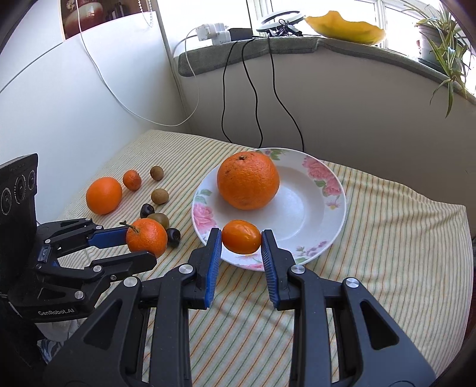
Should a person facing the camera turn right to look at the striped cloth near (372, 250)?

no

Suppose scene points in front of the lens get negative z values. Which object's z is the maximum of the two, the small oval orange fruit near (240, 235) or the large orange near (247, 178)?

the small oval orange fruit

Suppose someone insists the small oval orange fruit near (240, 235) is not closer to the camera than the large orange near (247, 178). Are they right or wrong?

wrong

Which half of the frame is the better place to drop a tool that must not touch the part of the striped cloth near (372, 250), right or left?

left

